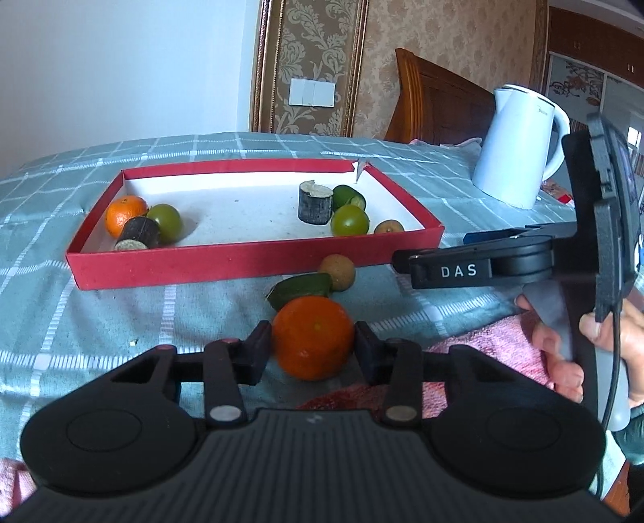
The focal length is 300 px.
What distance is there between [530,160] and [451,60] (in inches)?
46.87

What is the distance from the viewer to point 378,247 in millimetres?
236

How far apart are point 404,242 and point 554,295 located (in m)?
0.132

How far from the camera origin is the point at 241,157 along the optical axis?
1.579ft

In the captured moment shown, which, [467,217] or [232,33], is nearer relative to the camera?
[467,217]

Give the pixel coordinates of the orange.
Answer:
(313, 339)

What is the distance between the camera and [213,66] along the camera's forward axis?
0.745m

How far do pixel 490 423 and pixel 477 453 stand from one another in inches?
0.43

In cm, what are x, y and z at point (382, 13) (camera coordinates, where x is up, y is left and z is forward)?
(96.1, -27.4, 88.6)

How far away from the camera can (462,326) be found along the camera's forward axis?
19.8 cm

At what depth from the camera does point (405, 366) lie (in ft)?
0.275

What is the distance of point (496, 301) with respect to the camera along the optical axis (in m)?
0.225

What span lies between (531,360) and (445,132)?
137.8 cm

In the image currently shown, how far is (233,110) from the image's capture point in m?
0.858

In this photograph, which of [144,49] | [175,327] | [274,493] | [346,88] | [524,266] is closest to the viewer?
[274,493]

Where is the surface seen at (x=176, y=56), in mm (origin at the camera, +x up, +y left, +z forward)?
(576, 400, 666)

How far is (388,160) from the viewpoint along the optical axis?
57.0cm

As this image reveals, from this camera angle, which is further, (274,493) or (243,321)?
(243,321)
